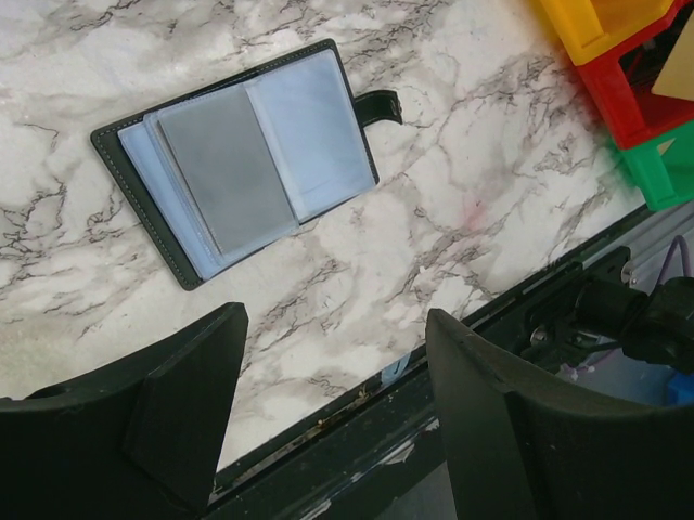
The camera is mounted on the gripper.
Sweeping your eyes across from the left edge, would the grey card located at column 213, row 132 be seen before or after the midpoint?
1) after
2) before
2) before
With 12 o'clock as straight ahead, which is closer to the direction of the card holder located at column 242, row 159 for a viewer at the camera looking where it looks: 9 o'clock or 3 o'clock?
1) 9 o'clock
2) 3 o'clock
1) 9 o'clock
